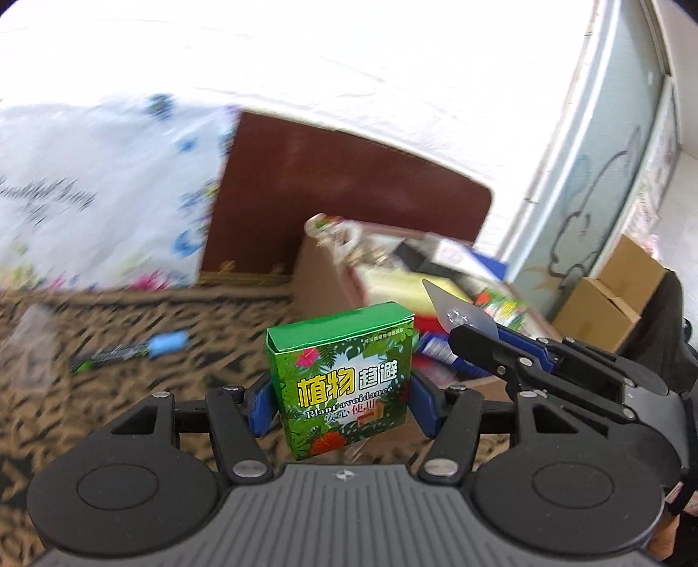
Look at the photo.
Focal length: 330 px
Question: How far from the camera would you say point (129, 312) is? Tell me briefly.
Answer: Close to 12.6 inches.

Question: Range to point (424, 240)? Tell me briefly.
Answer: Its depth is about 18.5 inches.

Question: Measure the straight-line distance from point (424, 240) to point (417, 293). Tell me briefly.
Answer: That's roughly 7.1 inches.

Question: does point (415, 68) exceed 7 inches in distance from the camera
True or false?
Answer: true

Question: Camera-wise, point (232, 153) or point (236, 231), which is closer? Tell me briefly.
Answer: Should be point (232, 153).

